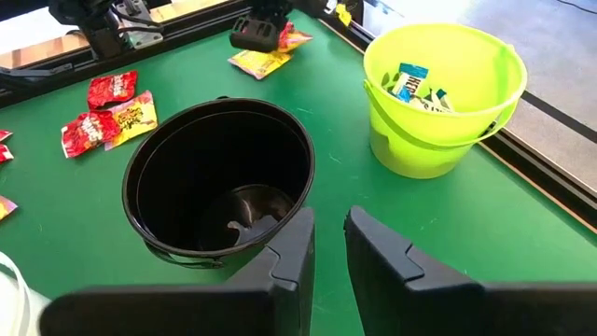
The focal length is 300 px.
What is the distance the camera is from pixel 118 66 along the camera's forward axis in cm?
51.5

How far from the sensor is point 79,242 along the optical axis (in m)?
0.323

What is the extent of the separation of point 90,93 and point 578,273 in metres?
0.650

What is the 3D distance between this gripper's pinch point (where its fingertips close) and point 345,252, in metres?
0.206

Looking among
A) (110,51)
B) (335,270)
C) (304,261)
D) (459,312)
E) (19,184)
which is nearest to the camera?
(459,312)

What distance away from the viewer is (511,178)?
1.118 feet

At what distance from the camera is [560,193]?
0.318m

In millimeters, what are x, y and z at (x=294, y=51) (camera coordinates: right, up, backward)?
(-16, 197, -514)

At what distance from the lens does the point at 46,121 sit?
442 mm

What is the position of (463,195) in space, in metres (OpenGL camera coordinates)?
(0.175, -0.030, -0.333)

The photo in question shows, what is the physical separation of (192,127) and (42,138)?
0.995 ft

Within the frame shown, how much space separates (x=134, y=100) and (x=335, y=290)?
390 mm

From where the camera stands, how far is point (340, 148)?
382 millimetres

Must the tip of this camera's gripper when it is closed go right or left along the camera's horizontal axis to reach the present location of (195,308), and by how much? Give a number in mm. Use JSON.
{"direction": "left", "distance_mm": 23}

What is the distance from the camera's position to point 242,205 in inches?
13.21

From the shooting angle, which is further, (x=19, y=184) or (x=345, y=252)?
(x=19, y=184)

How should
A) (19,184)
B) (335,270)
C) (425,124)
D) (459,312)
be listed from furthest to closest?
1. (19,184)
2. (335,270)
3. (425,124)
4. (459,312)

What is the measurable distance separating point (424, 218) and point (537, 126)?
159.9 centimetres

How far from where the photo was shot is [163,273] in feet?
0.979

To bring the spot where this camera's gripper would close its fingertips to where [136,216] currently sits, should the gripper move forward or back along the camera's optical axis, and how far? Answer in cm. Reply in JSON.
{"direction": "forward", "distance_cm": 10.1}

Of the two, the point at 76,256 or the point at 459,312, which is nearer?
the point at 459,312

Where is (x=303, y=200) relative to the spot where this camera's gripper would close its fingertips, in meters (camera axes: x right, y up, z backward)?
(-0.011, -0.003, -0.095)

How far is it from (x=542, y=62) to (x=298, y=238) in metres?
2.346

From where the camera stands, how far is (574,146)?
1420 mm

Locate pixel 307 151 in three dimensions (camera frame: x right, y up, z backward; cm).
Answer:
(0.3, 1.3, -23.7)

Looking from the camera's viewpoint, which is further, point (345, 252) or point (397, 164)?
point (397, 164)

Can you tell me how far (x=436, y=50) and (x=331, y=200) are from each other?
208 millimetres
